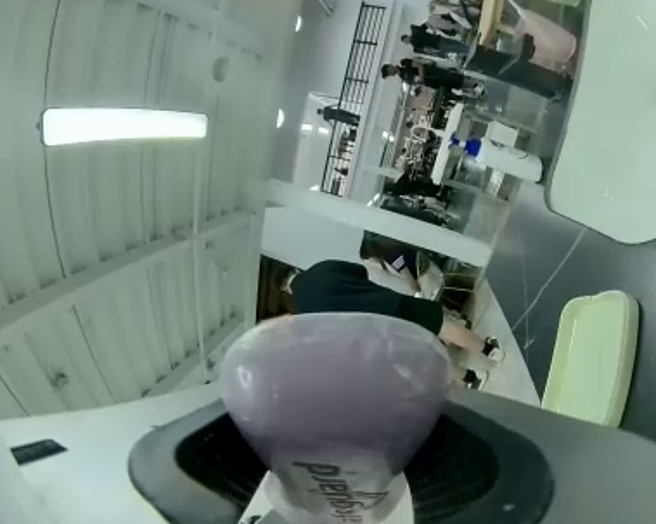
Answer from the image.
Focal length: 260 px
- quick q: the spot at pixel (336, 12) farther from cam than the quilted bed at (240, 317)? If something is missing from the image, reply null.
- null
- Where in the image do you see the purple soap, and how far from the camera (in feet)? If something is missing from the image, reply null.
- (333, 398), 0.2 ft
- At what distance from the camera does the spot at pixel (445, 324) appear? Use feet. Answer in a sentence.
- The spot at pixel (445, 324) has a depth from the camera of 5.4 ft.
